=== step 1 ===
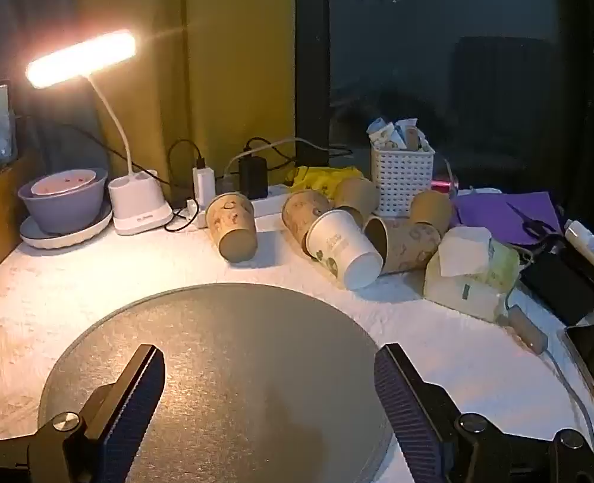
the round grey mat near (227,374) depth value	30.4 cm
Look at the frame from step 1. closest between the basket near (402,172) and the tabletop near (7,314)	The tabletop
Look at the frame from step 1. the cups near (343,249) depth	41.5 cm
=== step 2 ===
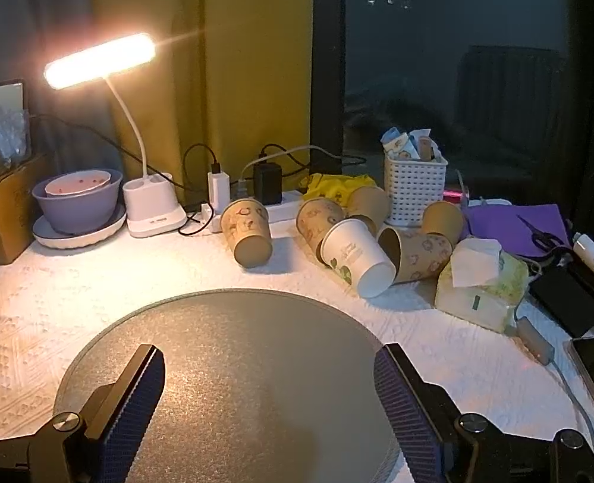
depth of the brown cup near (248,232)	47.4 cm
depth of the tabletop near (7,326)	33.4 cm
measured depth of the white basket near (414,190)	58.9 cm
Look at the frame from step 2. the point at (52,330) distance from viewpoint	34.4 cm
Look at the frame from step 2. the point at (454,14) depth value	65.8 cm
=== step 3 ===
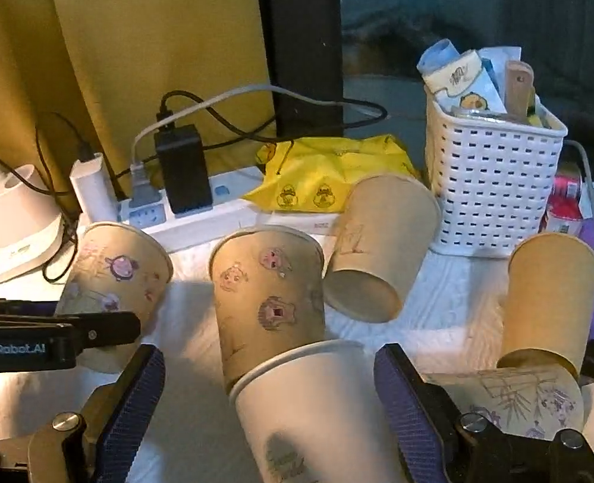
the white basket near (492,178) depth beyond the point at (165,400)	3.8 cm
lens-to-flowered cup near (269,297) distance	18.1 cm
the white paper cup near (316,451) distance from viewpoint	11.8 cm
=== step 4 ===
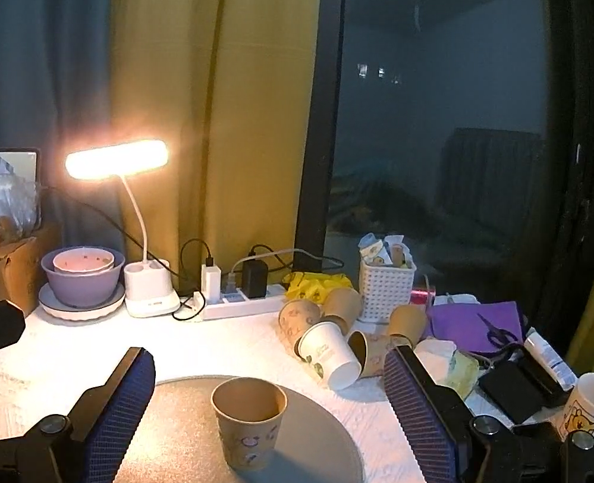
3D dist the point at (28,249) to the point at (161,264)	26.3 cm
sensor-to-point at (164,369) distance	48.9 cm
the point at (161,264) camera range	67.4 cm
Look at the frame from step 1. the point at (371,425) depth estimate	25.5 cm
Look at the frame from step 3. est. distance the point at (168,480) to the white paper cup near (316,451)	9.8 cm
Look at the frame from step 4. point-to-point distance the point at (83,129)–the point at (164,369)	45.8 cm
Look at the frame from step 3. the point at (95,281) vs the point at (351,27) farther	The point at (351,27)
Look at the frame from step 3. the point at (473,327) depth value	22.6 cm
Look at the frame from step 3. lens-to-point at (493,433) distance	6.8 cm
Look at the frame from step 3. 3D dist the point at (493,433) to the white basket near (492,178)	21.1 cm
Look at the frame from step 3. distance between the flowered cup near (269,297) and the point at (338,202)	12.7 cm
